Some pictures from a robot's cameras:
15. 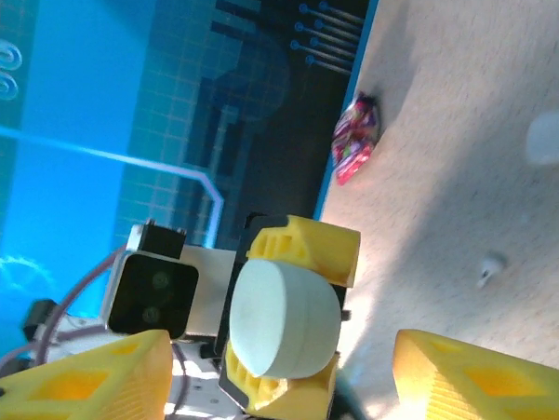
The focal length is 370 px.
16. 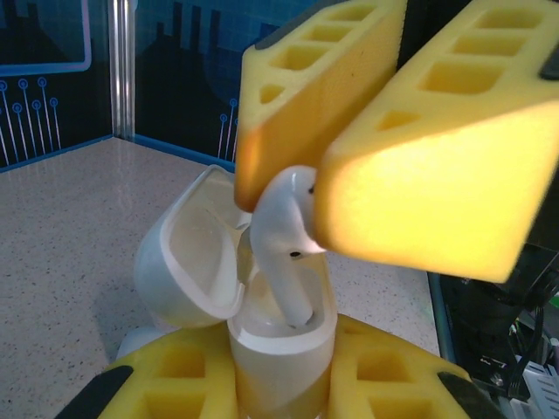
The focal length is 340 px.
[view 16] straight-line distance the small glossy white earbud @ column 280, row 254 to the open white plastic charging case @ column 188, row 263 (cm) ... 1.7
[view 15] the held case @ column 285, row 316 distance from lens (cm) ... 11.3
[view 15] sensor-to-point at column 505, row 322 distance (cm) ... 30.5
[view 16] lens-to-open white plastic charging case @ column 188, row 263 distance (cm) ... 5.9
